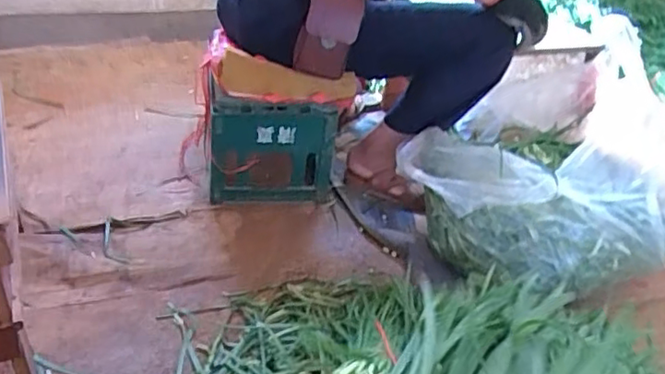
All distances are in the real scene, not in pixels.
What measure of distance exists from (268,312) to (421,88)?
56.7cm

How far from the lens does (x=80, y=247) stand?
1.138 metres

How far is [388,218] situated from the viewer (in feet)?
4.470

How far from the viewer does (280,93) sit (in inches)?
47.39

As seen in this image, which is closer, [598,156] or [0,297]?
[0,297]

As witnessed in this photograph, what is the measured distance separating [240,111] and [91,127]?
1.499 ft

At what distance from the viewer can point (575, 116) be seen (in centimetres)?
143.8

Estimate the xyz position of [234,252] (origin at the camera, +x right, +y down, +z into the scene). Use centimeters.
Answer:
(-19.6, 13.1, 121.5)

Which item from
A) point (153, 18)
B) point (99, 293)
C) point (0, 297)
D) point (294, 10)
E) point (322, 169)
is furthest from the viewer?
point (153, 18)

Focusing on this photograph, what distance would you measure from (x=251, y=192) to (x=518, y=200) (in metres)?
0.548

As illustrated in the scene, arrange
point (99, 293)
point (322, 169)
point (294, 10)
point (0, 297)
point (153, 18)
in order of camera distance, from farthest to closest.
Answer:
point (153, 18), point (322, 169), point (294, 10), point (99, 293), point (0, 297)

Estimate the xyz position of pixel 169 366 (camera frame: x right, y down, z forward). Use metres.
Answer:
(-0.267, 0.293, 0.993)

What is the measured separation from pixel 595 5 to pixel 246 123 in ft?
4.501

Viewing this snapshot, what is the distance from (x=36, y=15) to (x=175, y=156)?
0.620 m

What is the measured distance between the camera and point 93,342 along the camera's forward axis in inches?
39.45

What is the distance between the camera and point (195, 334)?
1.045m

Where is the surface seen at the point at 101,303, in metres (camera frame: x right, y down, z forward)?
(-0.406, 0.206, 1.056)

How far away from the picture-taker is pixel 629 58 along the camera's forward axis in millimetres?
1455

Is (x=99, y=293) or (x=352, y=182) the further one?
(x=352, y=182)

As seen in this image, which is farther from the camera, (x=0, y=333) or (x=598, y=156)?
(x=598, y=156)

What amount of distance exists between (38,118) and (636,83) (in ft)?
4.681

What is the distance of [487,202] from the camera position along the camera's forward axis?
3.887ft

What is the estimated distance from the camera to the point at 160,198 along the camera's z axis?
4.284 feet
